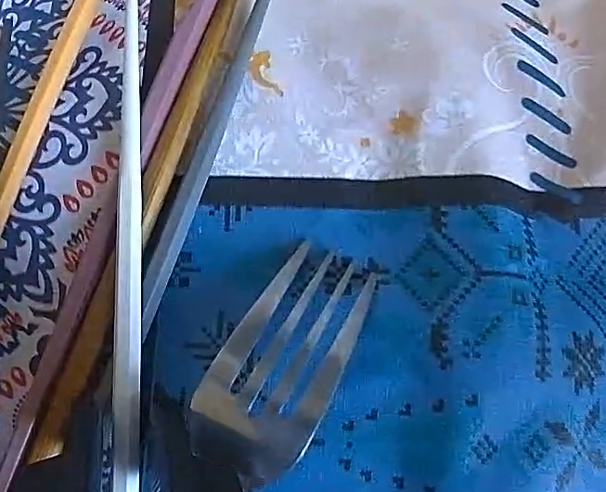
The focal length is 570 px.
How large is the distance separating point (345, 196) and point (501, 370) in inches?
2.12

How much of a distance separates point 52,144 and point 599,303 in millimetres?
144

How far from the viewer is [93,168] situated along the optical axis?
5.36 inches

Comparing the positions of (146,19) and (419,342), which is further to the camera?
(146,19)

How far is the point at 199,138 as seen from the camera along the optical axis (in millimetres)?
136

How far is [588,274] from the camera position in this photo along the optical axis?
12.8 cm

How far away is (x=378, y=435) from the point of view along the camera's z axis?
0.122 metres

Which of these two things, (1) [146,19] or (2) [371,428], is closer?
(2) [371,428]

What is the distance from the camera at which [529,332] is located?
0.407ft

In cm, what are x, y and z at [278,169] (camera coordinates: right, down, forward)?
(-0.5, -1.8, 13.7)

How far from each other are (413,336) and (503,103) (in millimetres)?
64

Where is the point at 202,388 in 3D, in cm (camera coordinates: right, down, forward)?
(-2.0, 2.9, 11.3)

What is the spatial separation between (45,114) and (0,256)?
4.0cm

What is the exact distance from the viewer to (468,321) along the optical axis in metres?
0.126

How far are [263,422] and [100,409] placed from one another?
1.28 inches

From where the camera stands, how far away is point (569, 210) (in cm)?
13.2

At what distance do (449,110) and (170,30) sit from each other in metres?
0.076

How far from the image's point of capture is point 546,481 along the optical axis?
0.382ft

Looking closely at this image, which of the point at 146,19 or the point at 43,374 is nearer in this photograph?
the point at 43,374

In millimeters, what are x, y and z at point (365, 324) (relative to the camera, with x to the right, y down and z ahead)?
(14, 17, 128)

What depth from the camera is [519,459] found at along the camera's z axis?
0.387ft
